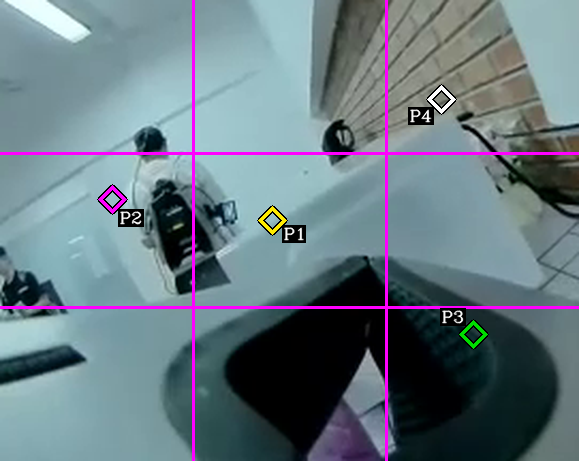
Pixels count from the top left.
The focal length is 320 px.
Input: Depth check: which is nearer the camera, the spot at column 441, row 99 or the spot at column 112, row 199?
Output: The spot at column 441, row 99
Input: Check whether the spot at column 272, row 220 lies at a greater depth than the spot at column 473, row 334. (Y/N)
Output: Y
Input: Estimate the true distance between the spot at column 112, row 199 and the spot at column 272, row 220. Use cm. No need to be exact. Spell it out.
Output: Three hundred fifty-three centimetres
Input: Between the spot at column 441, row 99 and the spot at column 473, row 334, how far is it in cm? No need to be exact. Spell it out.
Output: Seventy-seven centimetres
